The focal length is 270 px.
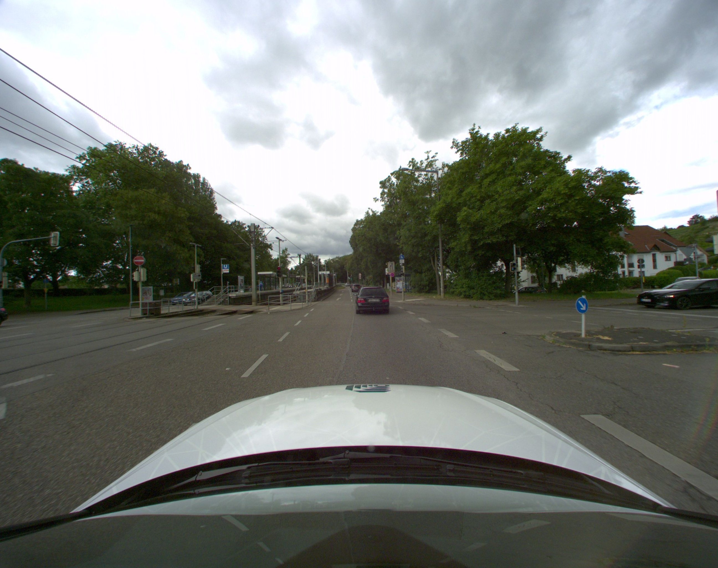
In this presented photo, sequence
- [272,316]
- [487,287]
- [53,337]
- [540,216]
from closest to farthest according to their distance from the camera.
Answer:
[53,337], [272,316], [540,216], [487,287]

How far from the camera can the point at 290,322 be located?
11194 millimetres

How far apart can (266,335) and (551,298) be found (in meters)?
20.3

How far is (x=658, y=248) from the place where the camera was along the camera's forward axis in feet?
153

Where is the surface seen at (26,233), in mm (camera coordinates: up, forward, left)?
(4606, 25787, 32418)

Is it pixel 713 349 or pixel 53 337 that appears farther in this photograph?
pixel 53 337

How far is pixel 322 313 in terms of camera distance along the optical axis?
47.0 ft

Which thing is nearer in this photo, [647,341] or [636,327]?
[647,341]

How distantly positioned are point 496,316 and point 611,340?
19.5 ft

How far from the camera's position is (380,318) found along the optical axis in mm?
12059

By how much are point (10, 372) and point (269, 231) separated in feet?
70.6

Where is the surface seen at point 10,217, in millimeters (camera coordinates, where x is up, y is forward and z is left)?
(6324, 26389, 34749)

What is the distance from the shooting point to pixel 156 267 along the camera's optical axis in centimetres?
3727

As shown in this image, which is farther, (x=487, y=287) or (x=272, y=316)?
(x=487, y=287)

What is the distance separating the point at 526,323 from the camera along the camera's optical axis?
9835 mm

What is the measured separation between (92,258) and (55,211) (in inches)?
215

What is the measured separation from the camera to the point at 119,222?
35531 mm

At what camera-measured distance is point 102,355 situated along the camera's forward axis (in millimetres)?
5963

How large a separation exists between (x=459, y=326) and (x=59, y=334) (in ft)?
46.9

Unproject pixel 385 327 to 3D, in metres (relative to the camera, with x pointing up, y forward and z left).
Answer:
(-1.56, 9.51, -0.75)

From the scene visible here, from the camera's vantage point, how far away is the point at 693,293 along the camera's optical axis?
42.6ft

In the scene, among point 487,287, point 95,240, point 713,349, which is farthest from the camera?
point 95,240

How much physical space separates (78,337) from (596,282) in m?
31.0
